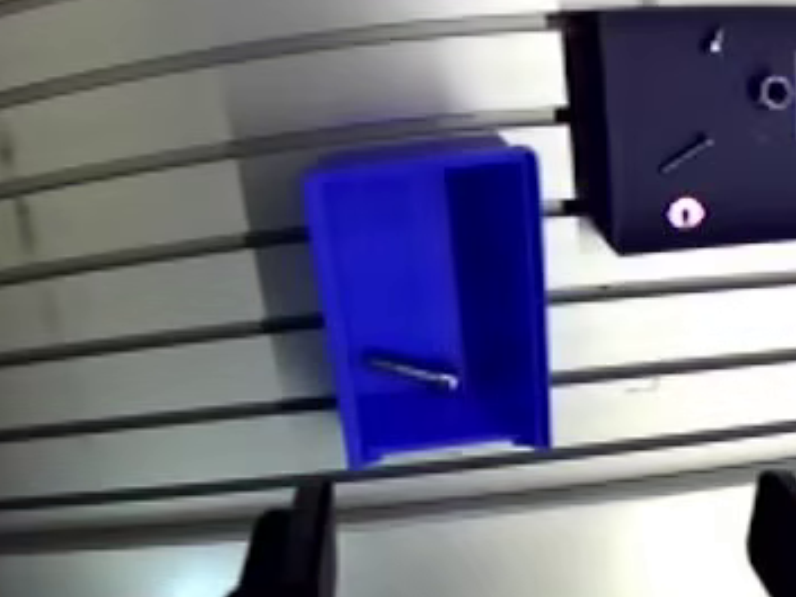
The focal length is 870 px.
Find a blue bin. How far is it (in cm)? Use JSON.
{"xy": [425, 260], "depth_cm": 45.4}
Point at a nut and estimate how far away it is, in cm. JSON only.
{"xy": [772, 93], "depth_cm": 40.7}
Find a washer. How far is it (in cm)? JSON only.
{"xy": [686, 210], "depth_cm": 43.8}
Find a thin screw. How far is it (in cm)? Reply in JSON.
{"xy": [693, 149], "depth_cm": 41.9}
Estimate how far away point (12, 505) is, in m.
0.53
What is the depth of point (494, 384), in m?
0.47
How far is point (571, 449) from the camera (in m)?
0.52
